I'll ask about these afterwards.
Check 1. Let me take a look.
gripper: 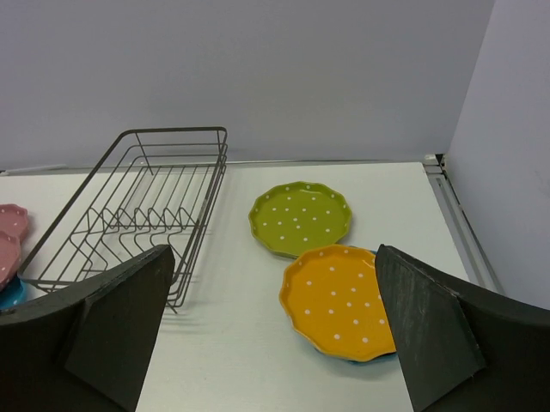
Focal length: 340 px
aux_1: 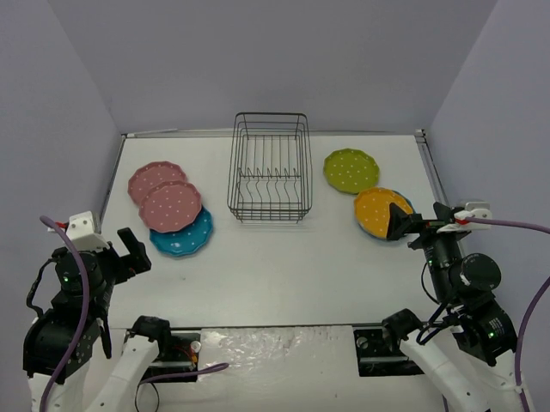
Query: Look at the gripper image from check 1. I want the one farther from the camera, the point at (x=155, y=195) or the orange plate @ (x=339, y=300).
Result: The point at (x=155, y=195)
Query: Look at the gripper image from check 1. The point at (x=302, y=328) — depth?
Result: 461 mm
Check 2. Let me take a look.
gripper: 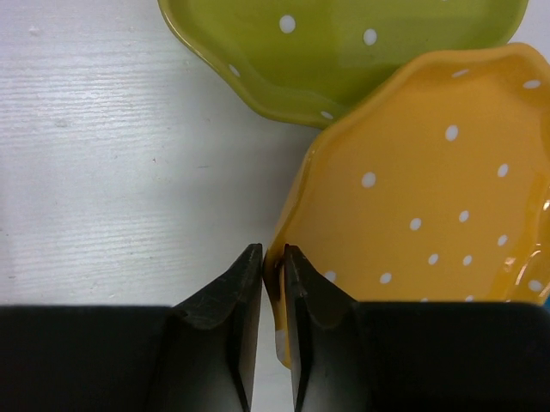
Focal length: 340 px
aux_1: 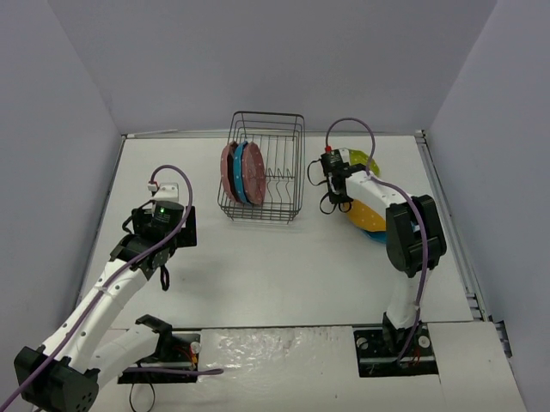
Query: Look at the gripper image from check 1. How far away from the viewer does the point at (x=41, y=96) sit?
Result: 750 mm
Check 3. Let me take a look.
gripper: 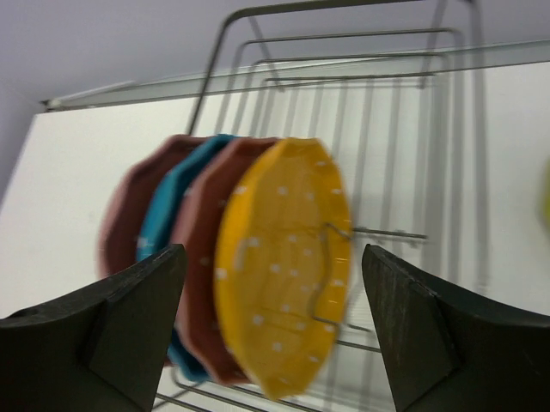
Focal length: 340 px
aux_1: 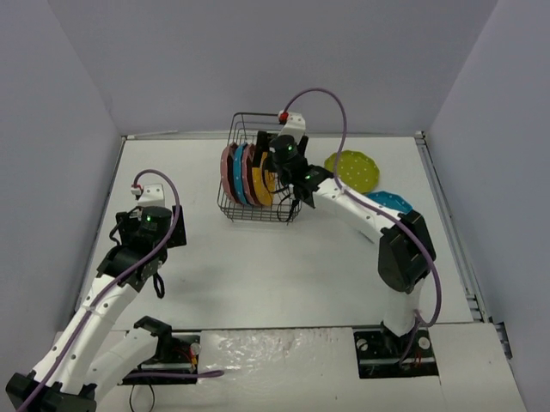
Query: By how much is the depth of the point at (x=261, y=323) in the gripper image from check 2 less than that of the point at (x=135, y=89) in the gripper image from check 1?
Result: 513 mm
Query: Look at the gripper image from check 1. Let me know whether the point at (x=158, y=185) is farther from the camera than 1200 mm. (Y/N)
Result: N
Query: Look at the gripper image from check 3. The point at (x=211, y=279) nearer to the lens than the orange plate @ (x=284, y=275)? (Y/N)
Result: Y
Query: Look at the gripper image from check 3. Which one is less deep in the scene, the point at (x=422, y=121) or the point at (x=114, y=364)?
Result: The point at (x=114, y=364)
